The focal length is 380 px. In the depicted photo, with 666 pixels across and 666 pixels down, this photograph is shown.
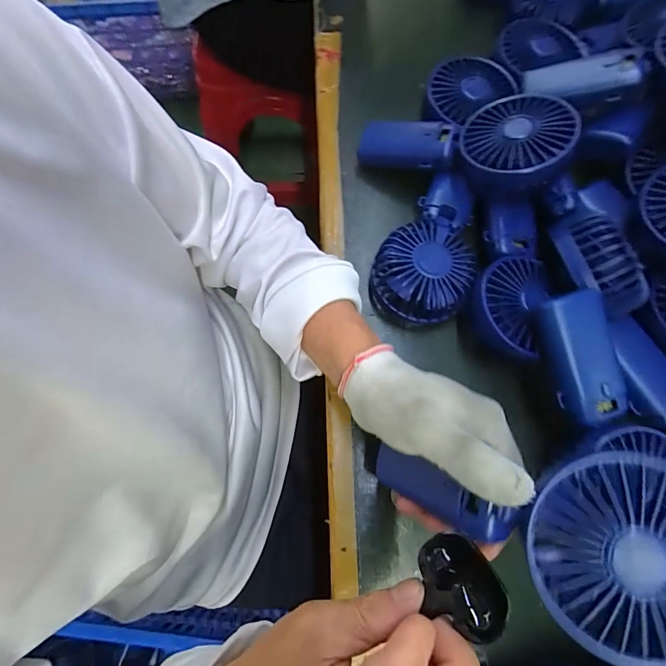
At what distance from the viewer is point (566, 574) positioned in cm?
17.6

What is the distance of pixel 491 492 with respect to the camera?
0.176 meters

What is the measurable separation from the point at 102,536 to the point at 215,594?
0.677 ft

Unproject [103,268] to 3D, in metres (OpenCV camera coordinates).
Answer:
(-0.127, -0.035, 0.212)

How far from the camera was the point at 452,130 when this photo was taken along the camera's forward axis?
34.2 centimetres

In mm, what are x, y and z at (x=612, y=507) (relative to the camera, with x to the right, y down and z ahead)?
(127, 79, 175)

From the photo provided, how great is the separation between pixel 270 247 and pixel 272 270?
19 mm

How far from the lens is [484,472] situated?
7.01 inches

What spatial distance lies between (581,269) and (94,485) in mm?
374

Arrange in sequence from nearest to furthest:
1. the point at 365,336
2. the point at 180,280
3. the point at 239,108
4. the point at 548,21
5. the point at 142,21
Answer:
1. the point at 365,336
2. the point at 180,280
3. the point at 548,21
4. the point at 142,21
5. the point at 239,108

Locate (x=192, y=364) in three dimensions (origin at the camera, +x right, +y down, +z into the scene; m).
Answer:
(-0.112, 0.025, 0.307)

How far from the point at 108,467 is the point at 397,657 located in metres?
0.202

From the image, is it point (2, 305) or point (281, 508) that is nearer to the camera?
point (2, 305)

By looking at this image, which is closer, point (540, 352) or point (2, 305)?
point (2, 305)

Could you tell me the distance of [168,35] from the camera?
68.1cm

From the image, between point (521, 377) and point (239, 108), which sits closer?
point (521, 377)

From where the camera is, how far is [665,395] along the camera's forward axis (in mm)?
295

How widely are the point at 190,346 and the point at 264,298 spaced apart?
0.235 feet

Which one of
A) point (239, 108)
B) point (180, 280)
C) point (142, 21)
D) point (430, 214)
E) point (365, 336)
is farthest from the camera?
point (239, 108)

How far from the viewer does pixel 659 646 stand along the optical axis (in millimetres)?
165

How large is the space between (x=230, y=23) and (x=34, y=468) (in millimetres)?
726

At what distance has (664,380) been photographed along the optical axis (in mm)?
302

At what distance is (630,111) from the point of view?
0.333 m
